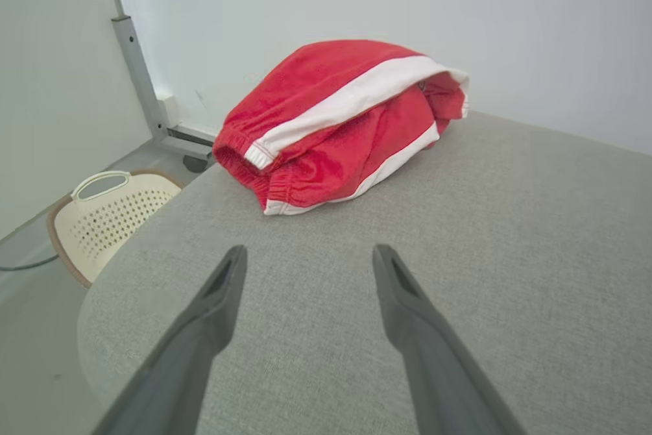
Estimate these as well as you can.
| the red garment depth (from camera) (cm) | 26.3 |
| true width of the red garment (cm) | 20.4 |
